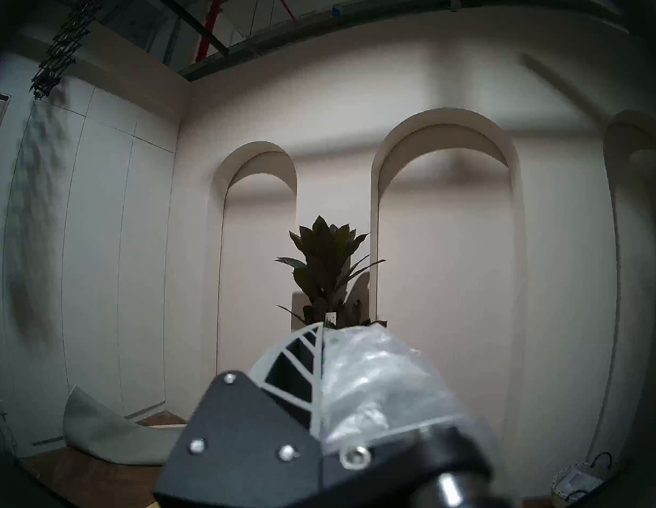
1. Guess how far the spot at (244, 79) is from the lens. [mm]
Its depth is about 1957 millimeters.
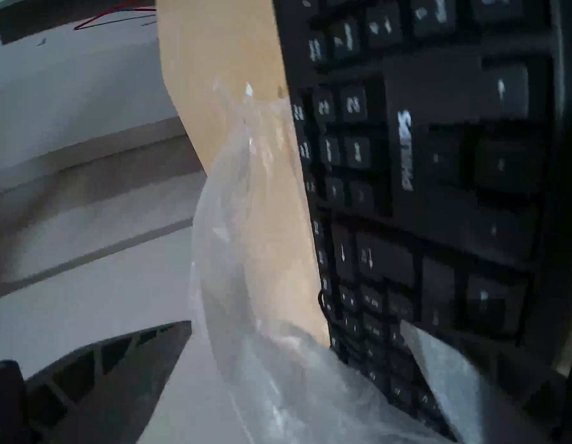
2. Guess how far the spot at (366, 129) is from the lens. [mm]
Its depth is about 121 millimeters.
